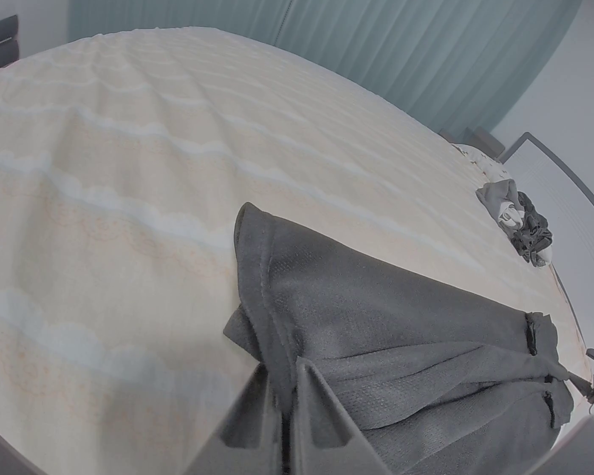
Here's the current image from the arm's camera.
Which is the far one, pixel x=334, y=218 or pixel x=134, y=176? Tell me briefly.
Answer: Pixel x=334, y=218 lies farther out.
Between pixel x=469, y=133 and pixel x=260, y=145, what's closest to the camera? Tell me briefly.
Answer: Going with pixel x=260, y=145.
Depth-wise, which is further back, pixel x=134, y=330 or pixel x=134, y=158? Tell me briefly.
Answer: Pixel x=134, y=158 is the more distant one.
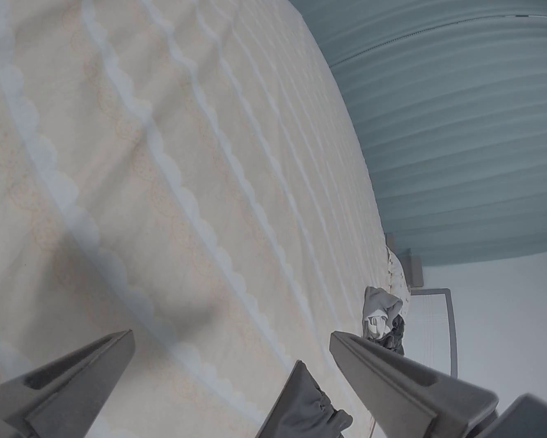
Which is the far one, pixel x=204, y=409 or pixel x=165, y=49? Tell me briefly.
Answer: Pixel x=165, y=49 lies farther out.
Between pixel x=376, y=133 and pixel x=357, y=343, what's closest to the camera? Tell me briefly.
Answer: Going with pixel x=357, y=343.
